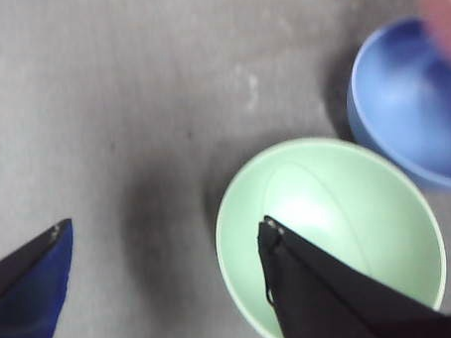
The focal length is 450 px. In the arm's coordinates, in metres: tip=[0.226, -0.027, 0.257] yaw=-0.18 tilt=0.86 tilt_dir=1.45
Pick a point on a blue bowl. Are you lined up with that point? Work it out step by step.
Blue bowl: at (411, 105)
Where the gripper would land if it went straight down: (190, 330)
Gap right in the image: about 0.210 m
Gap up in the image: about 0.187 m
Image right, in the arm's axes = (cos(yaw), sin(yaw)) = (cos(-0.18), sin(-0.18)) = (0.984, -0.179)
Image up, in the arm's axes = (-sin(yaw), cos(yaw)) = (0.179, 0.984)
Move = gap right * image right + gap up * image up = 0.210 * (0.984, -0.179) + 0.187 * (0.179, 0.984) = (0.240, 0.146) m
Target = tip + move = (0.226, -0.027) + (0.240, 0.146) = (0.466, 0.119) m
Length of the move = sqrt(0.240^2 + 0.146^2) = 0.281 m
Lined up (within 0.02 m)? 0.281 >= 0.02, so no
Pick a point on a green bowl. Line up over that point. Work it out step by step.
Green bowl: at (336, 192)
Where the gripper would land if it went straight down: (190, 330)
Gap right in the image: about 0.121 m
Gap up in the image: about 0.095 m
Image right, in the arm's axes = (cos(yaw), sin(yaw)) = (cos(-0.18), sin(-0.18)) = (0.984, -0.179)
Image up, in the arm's axes = (-sin(yaw), cos(yaw)) = (0.179, 0.984)
Move = gap right * image right + gap up * image up = 0.121 * (0.984, -0.179) + 0.095 * (0.179, 0.984) = (0.136, 0.072) m
Target = tip + move = (0.226, -0.027) + (0.136, 0.072) = (0.362, 0.045) m
Length of the move = sqrt(0.136^2 + 0.072^2) = 0.154 m
Already lined up (within 0.02 m)? 0.154 >= 0.02, so no
